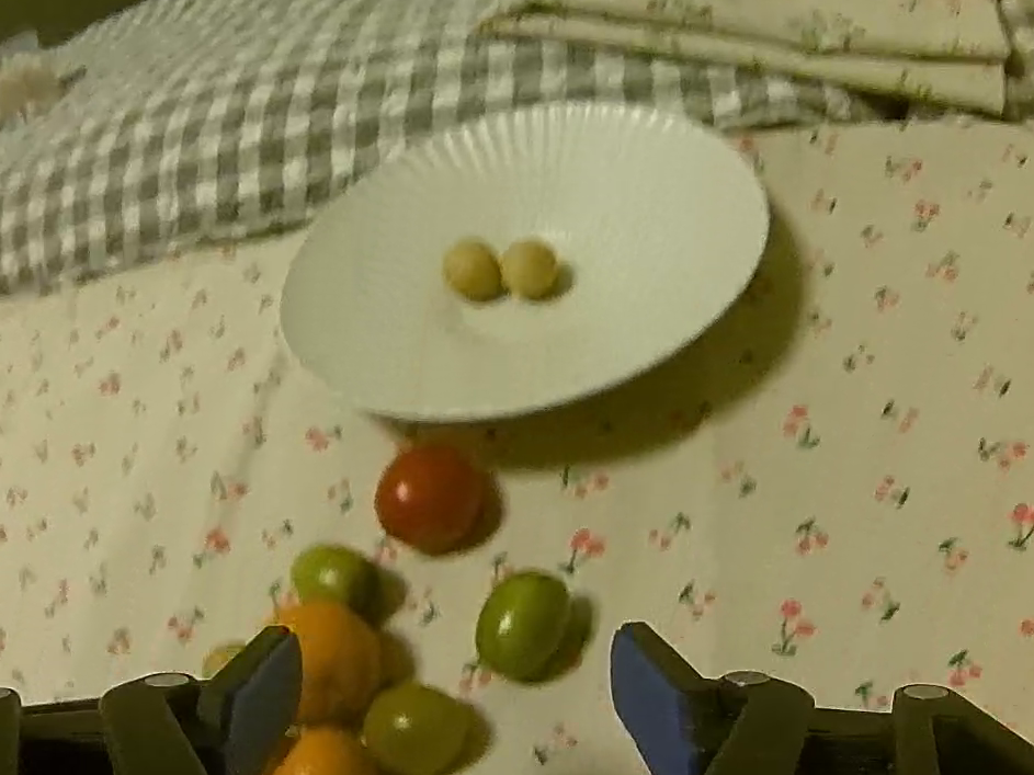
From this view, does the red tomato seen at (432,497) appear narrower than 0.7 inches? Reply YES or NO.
NO
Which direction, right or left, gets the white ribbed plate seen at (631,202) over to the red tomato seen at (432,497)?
left
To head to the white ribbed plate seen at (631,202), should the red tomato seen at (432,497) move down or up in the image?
up
